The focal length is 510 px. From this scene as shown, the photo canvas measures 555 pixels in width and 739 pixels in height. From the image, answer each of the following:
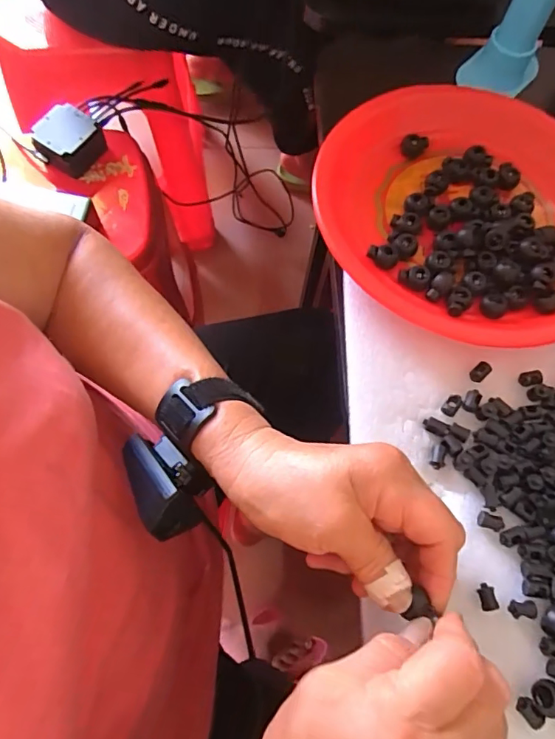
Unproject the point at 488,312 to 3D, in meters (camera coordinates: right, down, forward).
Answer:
(0.145, -0.039, 0.349)

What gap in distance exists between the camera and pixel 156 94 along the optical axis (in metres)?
0.84

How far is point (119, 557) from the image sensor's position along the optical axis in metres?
0.30

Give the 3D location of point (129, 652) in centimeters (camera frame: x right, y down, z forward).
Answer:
(-9.0, 17.3, 31.0)

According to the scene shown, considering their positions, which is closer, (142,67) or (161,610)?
(161,610)

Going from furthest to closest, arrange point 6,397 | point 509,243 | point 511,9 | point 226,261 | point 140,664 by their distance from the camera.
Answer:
point 226,261 > point 511,9 > point 509,243 > point 140,664 > point 6,397

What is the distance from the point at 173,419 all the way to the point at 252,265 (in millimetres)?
950

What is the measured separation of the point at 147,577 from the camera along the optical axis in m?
0.33

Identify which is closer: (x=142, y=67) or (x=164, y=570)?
(x=164, y=570)

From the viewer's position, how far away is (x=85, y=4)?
28.01 inches

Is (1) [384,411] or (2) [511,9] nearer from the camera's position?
(1) [384,411]

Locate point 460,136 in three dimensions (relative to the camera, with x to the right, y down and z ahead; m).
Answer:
(0.151, -0.193, 0.419)

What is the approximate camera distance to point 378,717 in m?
0.19

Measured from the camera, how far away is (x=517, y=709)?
0.895ft

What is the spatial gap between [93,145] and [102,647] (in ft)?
2.26

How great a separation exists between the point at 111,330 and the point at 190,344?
5.2 centimetres

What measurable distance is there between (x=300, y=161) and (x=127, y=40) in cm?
52.8

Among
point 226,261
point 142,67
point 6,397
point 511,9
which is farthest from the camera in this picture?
point 226,261

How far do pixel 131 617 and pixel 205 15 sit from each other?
31.69 inches

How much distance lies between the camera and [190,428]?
0.29 m

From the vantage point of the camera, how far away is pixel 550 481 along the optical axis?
12.24 inches

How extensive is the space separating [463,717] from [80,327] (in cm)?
29.2

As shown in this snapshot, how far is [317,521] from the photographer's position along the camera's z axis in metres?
0.24
